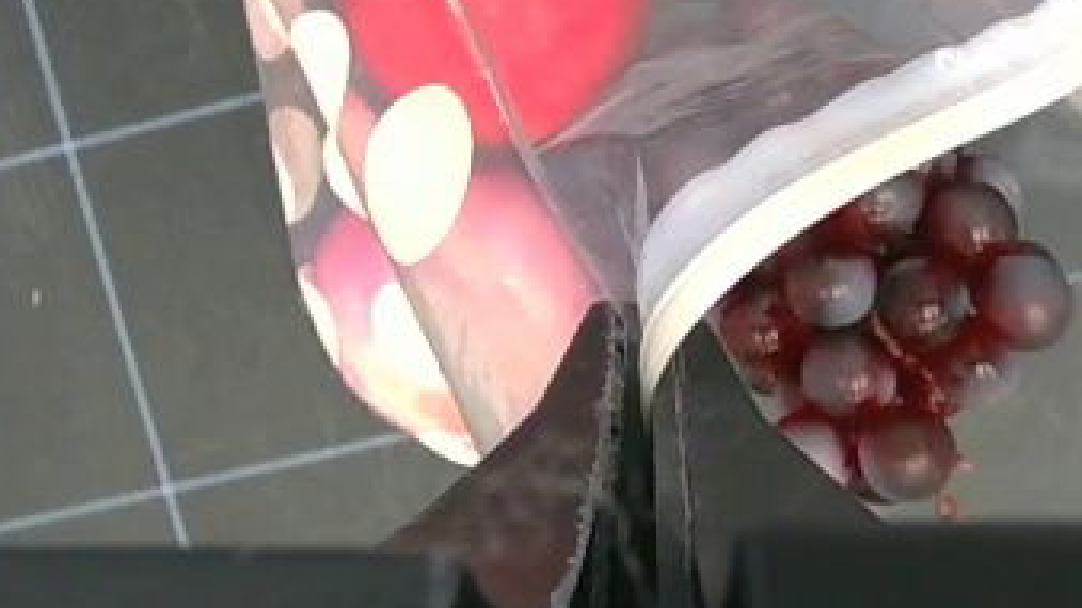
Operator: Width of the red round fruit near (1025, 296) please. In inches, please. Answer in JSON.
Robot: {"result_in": 0.8}
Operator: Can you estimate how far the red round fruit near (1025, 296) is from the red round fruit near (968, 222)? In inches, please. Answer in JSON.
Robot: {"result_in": 0.8}
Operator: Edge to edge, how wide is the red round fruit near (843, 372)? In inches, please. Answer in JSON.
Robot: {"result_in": 0.8}
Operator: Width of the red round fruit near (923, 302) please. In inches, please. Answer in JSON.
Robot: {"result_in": 0.8}
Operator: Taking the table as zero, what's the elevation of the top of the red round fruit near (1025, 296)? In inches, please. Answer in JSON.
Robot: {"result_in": 3.7}
